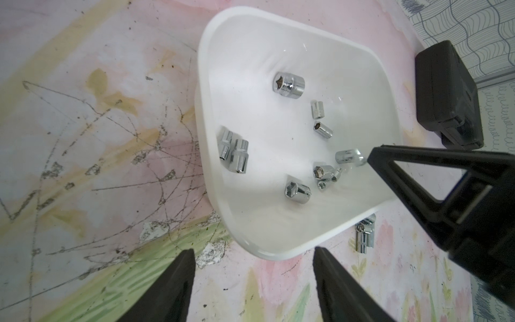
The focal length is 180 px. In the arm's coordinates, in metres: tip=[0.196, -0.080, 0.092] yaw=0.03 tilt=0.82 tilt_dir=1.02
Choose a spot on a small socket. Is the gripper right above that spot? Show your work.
Small socket: at (320, 129)
Spot straight below the gripper: (244, 253)
Error right in the image ~ 0.136 m
Error up in the image ~ 0.110 m
Image right, in the arm's axes = (cos(yaw), sin(yaw)) = (cos(0.03), sin(0.03)) = (1.000, 0.030)
Image up, in the arm's axes = (-sin(yaw), cos(yaw)) = (-0.030, 1.000)
Move = error right * image right + error up * image up = 0.136 * (1.000, 0.030) + 0.110 * (-0.030, 1.000) = (0.133, 0.114) m
New position = tip + move = (0.196, -0.080) + (0.133, 0.114) = (0.329, 0.034) m
Length of the move = sqrt(0.133**2 + 0.114**2) = 0.175 m
Lined up (within 0.02 m)? 0.175 >= 0.02, so no
